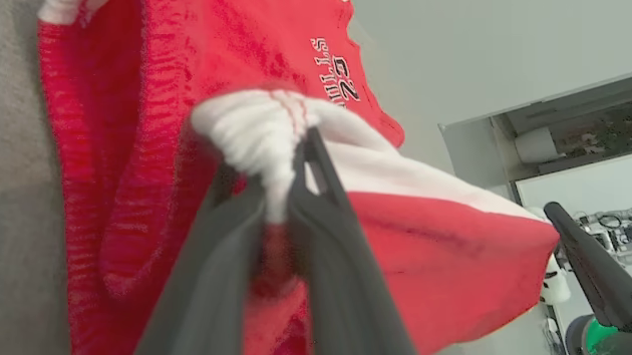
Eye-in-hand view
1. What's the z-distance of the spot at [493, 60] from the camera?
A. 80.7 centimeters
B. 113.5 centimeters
B
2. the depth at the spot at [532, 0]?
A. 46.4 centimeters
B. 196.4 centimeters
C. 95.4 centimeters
C
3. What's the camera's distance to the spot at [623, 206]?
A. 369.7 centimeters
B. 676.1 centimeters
A
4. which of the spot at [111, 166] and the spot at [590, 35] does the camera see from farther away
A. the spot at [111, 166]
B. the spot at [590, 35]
B
